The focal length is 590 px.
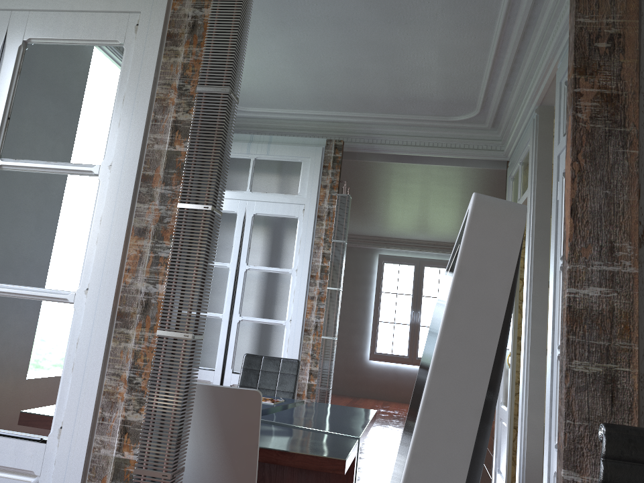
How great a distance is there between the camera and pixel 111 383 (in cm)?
185

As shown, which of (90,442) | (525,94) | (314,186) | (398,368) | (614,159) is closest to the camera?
(614,159)

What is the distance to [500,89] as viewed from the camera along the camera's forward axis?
4229 millimetres

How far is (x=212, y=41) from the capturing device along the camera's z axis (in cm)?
197

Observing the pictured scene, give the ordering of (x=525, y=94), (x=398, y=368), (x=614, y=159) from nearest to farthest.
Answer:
(x=614, y=159)
(x=525, y=94)
(x=398, y=368)

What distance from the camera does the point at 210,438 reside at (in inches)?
85.1

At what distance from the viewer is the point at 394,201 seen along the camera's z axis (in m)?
8.29

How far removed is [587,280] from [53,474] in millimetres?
1655

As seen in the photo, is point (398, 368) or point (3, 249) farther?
point (398, 368)

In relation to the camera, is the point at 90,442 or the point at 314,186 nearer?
the point at 90,442

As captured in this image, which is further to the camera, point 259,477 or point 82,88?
point 259,477

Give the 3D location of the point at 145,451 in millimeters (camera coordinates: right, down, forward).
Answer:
(-515, 610, 1777)

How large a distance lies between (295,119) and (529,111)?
2.15 m

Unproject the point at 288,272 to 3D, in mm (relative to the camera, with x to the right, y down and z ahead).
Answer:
(-280, 255, 5037)

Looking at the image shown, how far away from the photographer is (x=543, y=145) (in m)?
3.92

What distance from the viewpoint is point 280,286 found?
5394 millimetres

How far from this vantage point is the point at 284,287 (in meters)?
5.39

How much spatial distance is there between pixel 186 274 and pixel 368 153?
4.00m

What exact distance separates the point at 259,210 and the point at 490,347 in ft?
16.3

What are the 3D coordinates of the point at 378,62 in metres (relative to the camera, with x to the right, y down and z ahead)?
(0.39, -1.24, 4.07)

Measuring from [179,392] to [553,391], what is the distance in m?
1.92

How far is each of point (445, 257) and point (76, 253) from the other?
987cm

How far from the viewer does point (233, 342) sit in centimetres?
502
